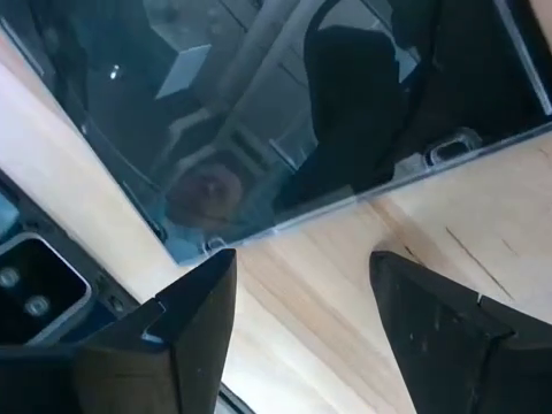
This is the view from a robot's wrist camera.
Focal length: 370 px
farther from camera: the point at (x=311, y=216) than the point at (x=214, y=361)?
yes

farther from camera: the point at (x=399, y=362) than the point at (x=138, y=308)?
yes

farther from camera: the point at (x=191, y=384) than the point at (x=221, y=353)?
no

